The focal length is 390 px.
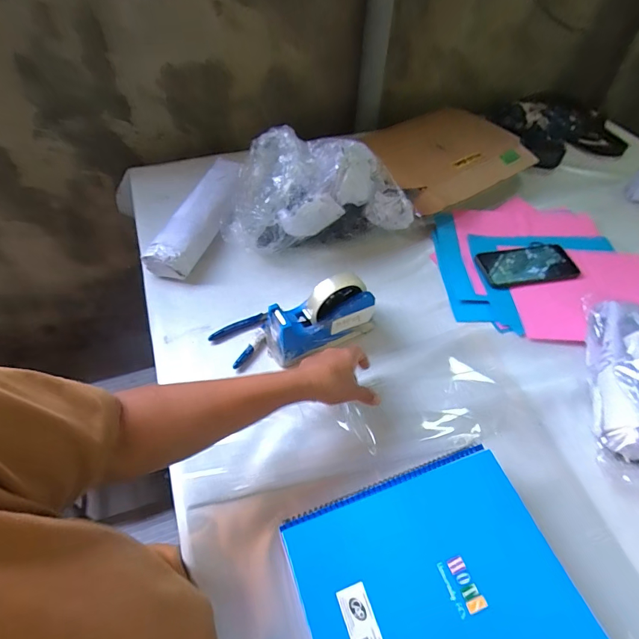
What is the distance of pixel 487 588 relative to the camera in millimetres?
372

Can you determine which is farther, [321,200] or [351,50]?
[351,50]

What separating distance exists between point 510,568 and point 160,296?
0.590 metres

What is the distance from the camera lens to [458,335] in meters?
0.607

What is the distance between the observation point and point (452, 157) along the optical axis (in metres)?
0.806

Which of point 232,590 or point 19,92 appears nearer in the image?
point 232,590

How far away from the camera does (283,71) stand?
95.9cm

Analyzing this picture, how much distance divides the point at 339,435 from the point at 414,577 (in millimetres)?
177

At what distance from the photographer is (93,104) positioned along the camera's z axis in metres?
0.827

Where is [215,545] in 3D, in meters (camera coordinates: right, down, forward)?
(-0.115, 0.250, 0.433)

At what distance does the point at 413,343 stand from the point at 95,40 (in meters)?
0.810

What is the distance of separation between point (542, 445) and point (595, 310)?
0.753ft

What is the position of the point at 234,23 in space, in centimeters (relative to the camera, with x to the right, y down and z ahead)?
(-16.1, -56.0, 74.2)

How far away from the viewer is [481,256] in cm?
71.5

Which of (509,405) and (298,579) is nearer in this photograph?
(298,579)

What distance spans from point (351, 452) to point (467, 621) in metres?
0.199

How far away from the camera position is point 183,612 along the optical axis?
0.270 meters

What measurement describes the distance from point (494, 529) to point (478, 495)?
0.034m

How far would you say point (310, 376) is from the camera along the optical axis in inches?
16.86

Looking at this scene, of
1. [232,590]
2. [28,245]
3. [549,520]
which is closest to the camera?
[232,590]

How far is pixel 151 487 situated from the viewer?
2.683 feet

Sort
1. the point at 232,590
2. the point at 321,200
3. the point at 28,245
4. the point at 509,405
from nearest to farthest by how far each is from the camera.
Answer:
the point at 232,590
the point at 509,405
the point at 321,200
the point at 28,245

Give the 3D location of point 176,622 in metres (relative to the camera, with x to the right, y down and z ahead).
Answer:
(-0.094, 0.199, 0.258)
